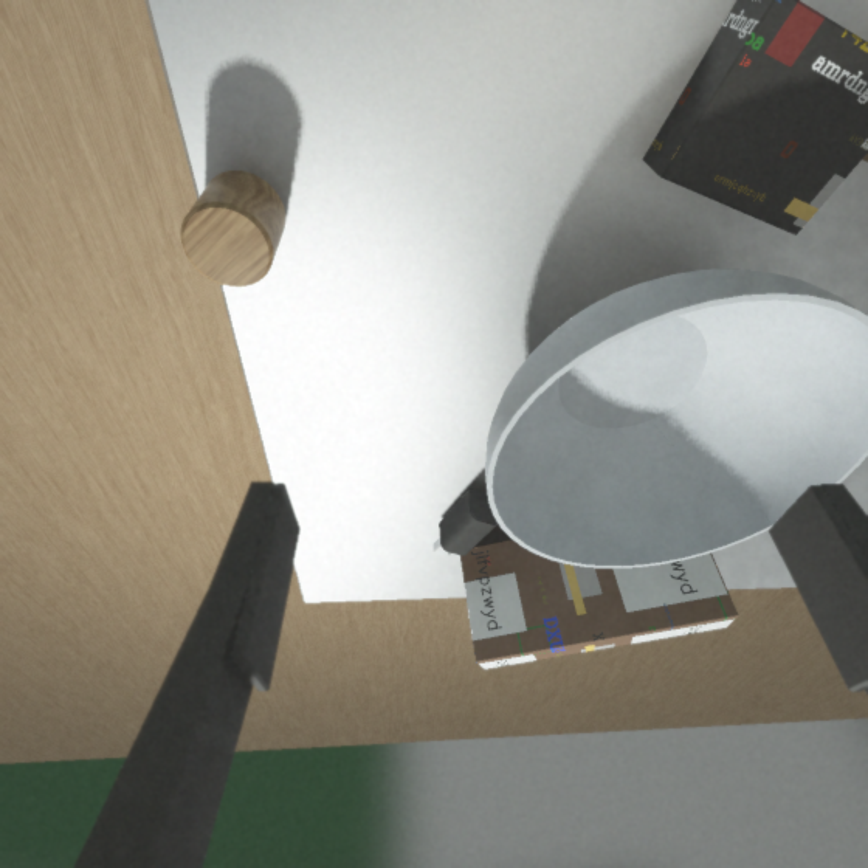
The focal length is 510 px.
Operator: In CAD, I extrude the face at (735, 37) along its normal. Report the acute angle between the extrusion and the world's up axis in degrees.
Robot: 90 degrees
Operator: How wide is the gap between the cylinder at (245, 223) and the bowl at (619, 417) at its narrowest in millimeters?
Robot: 108 mm
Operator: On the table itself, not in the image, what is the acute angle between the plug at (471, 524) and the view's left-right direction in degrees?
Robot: 62 degrees
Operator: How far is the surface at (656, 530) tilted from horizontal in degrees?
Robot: 75 degrees
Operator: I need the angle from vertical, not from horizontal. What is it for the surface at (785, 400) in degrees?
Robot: 41 degrees
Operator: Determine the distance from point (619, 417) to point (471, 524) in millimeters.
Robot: 114 mm
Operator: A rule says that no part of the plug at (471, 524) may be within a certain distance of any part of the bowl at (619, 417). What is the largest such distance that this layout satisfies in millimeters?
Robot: 44 mm
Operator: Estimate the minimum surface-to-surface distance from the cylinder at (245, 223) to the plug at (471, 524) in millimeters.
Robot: 197 mm
